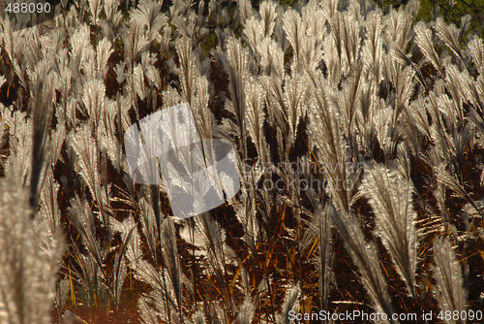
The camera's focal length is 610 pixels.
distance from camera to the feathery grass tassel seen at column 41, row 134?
Looks like 1021 mm.
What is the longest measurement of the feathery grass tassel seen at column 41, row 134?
I'd guess 250 mm.
